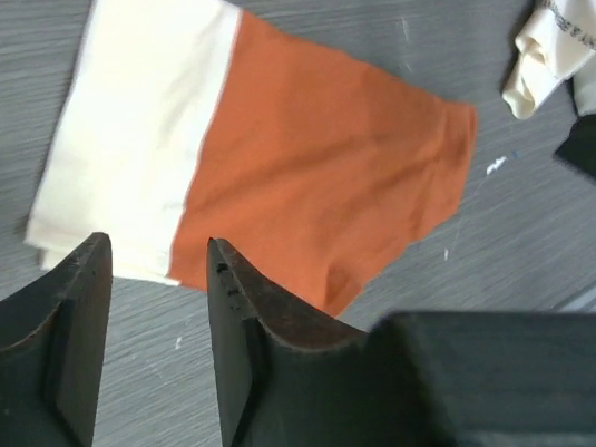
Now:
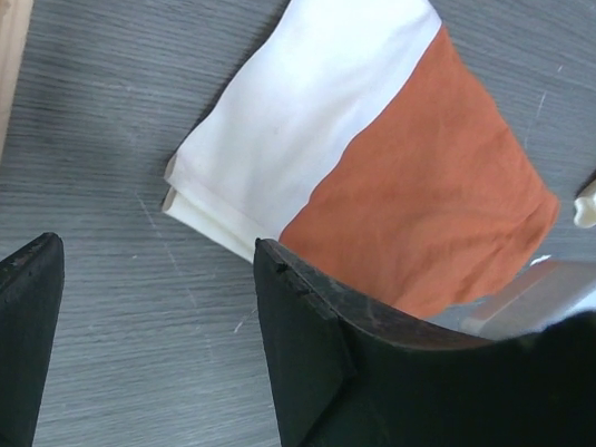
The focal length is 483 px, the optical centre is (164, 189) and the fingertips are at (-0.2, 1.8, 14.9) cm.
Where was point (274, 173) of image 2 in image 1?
[135, 197]
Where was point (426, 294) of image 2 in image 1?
[375, 243]
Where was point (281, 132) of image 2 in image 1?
[126, 161]
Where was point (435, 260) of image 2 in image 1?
[359, 209]
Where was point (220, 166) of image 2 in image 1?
[79, 211]
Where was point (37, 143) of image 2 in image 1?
out of view
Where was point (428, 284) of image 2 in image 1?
[370, 233]
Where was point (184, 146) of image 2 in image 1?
[35, 208]
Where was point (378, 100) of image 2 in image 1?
[208, 99]
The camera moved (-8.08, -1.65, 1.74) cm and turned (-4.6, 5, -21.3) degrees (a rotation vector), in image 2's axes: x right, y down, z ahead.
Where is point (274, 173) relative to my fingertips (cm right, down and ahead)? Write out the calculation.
Match in image 1: (135, 197)
Lens distortion: small
Corrected for the turn = (135, 197) rotated by (4.6, -5, 21.3) degrees = (99, 140)
Parallax in x = 99 − 274 = -175 px
Pixels from centre = 99 − 164 = -65 px
Depth = (focal length × move right − pixels from centre × move ahead) ÷ parallax = (483 × (-8.08) − (-65) × 1.74) ÷ (-175) = (-3902.64 − (-113.1)) ÷ (-175) = -3789.54 ÷ (-175) = 21.7 cm
Right of the camera = (x − centre x) × depth ÷ focal length = (274 − 164) × 21.7 ÷ 483 = 4.9 cm
Down from the camera = (y − centre y) × depth ÷ focal length = (173 − 189) × 21.7 ÷ 483 = -0.7 cm
Offset = (right, down, depth) − fingertips = (4.9, -0.7, 21.7) − (-0.2, 1.8, 14.9) = (5.1, -2.5, 6.8) cm
Is that point where the fingertips would close? no
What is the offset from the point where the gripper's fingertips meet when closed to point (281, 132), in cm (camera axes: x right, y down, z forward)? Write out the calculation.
Match in image 1: (126, 161)
Lens distortion: small
Corrected for the turn = (126, 161) rotated by (4.6, -5, 21.3) degrees = (104, 102)
Parallax in x = 104 − 281 = -177 px
Pixels from centre = 104 − 164 = -60 px
Depth = (focal length × move right − pixels from centre × move ahead) ÷ parallax = (483 × (-8.08) − (-60) × 1.74) ÷ (-177) = (-3902.64 − (-104.4)) ÷ (-177) = -3798.24 ÷ (-177) = 21.5 cm
Right of the camera = (x − centre x) × depth ÷ focal length = (281 − 164) × 21.5 ÷ 483 = 5.2 cm
Down from the camera = (y − centre y) × depth ÷ focal length = (132 − 189) × 21.5 ÷ 483 = -2.5 cm
Offset = (right, down, depth) − fingertips = (5.2, -2.5, 21.5) − (-0.2, 1.8, 14.9) = (5.4, -4.3, 6.6) cm
Is that point where the fingertips would close? no
